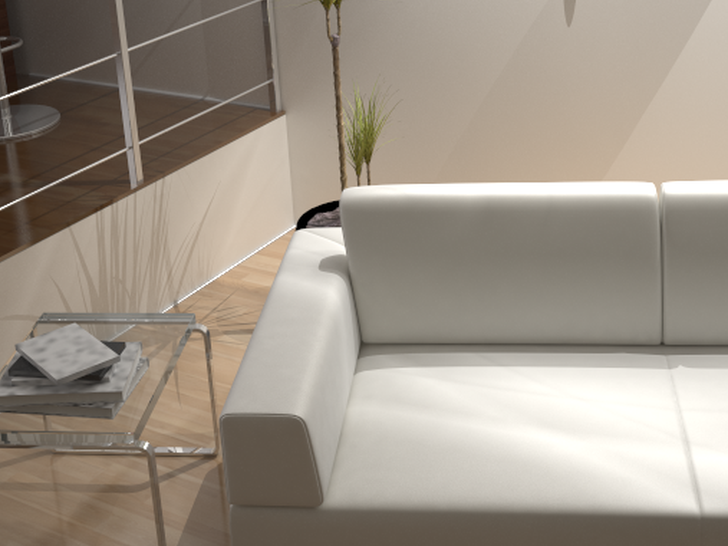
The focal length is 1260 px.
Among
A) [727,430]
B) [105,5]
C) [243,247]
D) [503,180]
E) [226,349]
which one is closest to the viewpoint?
[727,430]

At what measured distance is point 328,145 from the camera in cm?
443

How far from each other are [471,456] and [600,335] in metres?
0.53

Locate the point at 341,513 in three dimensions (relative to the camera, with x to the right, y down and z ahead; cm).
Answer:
(-4, 45, 247)

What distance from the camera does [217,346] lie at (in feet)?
12.7

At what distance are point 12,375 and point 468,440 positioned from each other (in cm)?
101

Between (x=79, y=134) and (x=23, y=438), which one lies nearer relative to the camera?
(x=23, y=438)

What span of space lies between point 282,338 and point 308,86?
190cm

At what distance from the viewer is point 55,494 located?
10.5 feet

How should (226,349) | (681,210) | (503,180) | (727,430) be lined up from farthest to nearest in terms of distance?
(503,180)
(226,349)
(681,210)
(727,430)

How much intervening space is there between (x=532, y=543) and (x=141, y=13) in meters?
2.90

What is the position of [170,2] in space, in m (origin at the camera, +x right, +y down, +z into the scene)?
(-0.72, -1.00, 4.55)

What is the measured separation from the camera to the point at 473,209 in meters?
2.89

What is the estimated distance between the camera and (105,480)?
3.25 m

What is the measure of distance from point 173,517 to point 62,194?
3.91 ft

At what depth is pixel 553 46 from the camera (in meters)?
3.82

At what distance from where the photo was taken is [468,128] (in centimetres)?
410

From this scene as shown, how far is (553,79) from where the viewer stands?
3869 millimetres

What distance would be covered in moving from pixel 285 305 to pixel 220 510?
2.04 feet

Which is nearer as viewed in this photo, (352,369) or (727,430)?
(727,430)

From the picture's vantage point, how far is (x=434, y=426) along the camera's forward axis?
105 inches

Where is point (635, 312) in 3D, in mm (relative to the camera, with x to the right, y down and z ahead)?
(611, 85, 2884)
